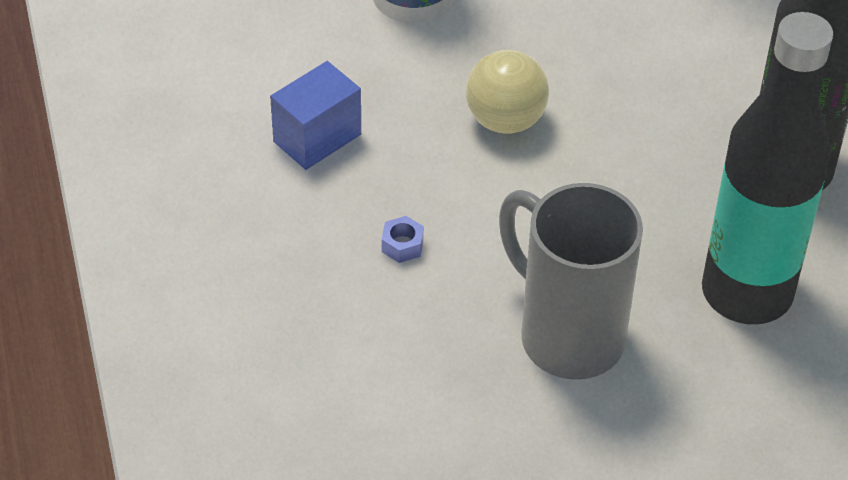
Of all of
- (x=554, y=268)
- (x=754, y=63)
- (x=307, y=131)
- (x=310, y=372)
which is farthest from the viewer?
(x=754, y=63)

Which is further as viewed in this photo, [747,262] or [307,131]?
[307,131]

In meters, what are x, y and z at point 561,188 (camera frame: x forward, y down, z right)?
(1.184, -0.031, 0.082)

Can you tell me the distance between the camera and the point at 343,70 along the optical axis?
1.398 m

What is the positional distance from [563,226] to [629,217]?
4.8 centimetres

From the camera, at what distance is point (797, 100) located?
1.121 m

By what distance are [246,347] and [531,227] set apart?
0.674 ft

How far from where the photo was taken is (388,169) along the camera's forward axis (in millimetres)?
1339

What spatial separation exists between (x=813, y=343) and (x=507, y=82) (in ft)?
0.868

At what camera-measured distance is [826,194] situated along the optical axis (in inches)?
52.34

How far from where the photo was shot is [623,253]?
120.9cm

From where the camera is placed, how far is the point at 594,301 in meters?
1.170

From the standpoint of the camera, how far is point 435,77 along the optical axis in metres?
1.394

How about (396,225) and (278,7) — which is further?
(278,7)

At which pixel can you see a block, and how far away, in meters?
(316, 114), 1.308 meters

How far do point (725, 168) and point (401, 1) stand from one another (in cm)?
32.6

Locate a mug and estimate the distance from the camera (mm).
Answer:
(570,295), 1167 mm

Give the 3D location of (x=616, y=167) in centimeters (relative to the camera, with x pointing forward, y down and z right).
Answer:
(134.3, -4.9, 13.1)

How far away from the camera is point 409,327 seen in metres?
1.254
